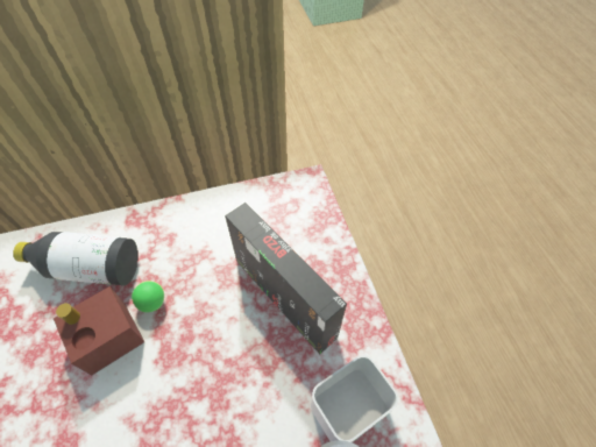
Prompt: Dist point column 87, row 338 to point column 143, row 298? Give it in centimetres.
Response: 7.9 centimetres

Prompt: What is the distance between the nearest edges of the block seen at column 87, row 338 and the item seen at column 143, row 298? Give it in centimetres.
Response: 1.1 centimetres

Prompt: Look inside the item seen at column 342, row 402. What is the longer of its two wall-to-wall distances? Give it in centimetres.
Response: 7.9 centimetres

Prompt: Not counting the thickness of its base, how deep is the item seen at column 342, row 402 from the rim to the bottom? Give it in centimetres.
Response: 6.2 centimetres

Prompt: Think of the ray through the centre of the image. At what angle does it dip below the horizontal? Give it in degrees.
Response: 56°

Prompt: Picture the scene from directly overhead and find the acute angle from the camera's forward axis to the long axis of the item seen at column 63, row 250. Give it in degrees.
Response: 84°

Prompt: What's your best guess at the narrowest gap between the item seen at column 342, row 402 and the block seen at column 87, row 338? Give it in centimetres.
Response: 23.5 centimetres

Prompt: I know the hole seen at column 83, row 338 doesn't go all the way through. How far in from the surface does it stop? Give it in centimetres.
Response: 1.0 centimetres

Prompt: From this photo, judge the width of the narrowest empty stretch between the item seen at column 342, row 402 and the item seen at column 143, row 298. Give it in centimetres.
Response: 23.8 centimetres

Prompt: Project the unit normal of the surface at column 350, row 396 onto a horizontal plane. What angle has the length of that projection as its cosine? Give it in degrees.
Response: 90°

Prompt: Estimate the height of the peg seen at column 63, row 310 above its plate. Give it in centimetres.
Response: 2.5 centimetres

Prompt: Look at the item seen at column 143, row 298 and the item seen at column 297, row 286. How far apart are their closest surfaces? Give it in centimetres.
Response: 11.0 centimetres

